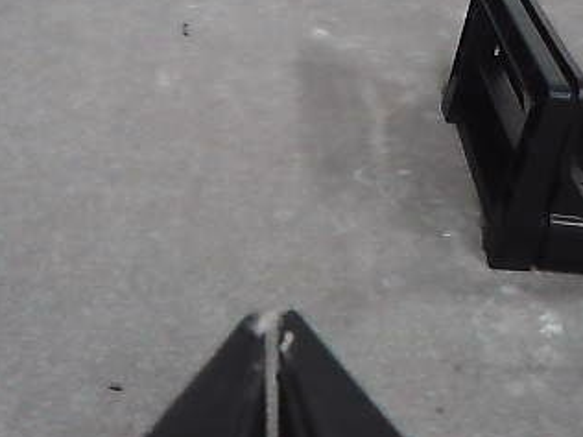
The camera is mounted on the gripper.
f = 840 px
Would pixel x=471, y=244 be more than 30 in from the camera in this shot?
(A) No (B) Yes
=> (A)
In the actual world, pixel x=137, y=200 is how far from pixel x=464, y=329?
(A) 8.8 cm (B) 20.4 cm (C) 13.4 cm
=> (C)
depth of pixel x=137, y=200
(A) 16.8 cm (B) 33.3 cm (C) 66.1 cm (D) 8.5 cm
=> (B)
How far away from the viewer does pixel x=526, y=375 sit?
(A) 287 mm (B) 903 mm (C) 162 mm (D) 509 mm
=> (A)
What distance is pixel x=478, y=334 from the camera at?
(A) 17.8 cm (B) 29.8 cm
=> (B)
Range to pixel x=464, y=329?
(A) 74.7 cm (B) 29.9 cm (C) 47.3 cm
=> (B)
